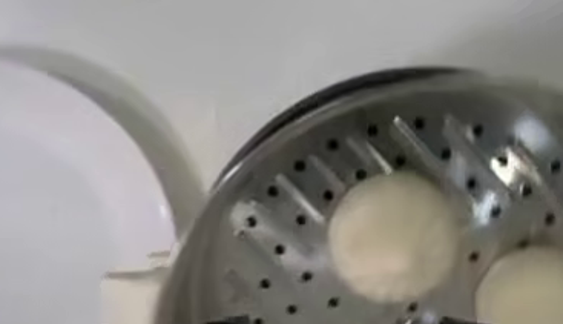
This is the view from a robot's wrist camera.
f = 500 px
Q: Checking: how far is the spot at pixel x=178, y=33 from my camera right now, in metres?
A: 0.433 m
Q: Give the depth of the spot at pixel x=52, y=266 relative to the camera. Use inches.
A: 18.3 in
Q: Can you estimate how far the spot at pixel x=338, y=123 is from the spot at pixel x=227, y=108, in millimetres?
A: 169 mm
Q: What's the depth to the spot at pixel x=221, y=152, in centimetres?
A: 45.0 cm
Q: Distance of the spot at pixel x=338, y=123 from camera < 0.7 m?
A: Yes
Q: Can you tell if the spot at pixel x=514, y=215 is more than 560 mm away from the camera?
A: No
